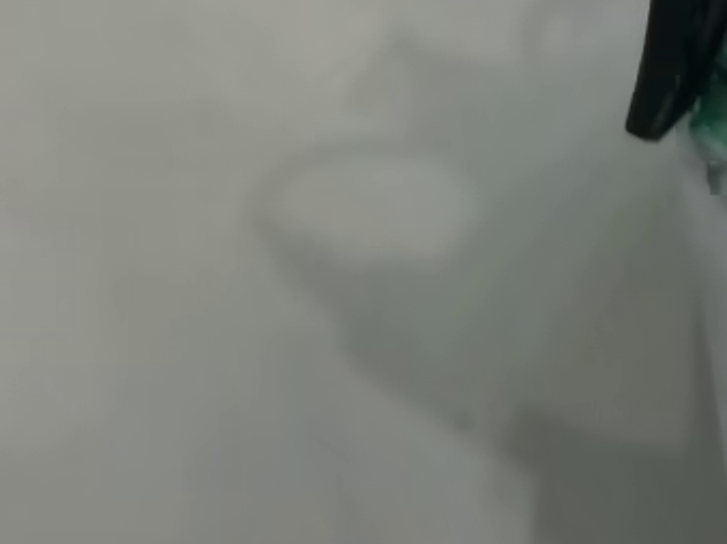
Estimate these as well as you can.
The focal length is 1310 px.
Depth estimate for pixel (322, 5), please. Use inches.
roughly 14.4in
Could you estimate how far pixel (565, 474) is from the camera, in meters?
roughly 0.298m
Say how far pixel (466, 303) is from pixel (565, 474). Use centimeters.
roughly 5.0cm
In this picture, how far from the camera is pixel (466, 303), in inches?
roughly 12.6in
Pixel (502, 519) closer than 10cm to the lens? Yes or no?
no
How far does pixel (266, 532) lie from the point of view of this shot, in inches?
roughly 11.5in
